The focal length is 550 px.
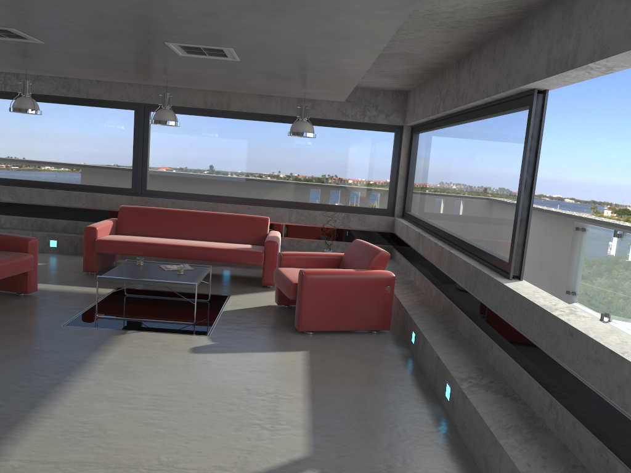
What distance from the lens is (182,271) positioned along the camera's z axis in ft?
19.8

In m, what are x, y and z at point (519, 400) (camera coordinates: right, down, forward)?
(1.37, 1.10, 3.66)

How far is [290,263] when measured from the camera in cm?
647

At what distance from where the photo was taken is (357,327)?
5.75 meters

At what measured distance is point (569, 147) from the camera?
18.2 m

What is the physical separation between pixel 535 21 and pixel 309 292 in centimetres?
312

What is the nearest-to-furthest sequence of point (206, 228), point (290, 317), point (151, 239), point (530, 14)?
point (530, 14) < point (290, 317) < point (151, 239) < point (206, 228)

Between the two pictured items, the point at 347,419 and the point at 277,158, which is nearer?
the point at 347,419

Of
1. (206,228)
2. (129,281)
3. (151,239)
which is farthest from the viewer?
(206,228)

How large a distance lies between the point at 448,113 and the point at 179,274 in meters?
3.63

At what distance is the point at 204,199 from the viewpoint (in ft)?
29.4

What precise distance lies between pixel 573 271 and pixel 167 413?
639 cm

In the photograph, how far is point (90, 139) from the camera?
8.85 m

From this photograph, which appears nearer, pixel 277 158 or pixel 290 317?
pixel 290 317

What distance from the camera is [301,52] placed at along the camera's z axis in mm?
4440

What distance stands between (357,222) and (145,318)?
4236mm

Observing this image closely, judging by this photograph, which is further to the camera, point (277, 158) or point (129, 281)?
point (277, 158)

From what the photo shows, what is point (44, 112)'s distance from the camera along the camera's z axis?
877 cm

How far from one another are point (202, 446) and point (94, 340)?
2134 mm

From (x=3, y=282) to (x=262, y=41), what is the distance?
418cm

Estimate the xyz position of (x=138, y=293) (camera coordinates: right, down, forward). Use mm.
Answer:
(-2165, 697, 6678)

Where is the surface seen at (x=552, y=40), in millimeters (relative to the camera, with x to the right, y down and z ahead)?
(1591, -1314, 3671)

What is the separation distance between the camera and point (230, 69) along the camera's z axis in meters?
5.65
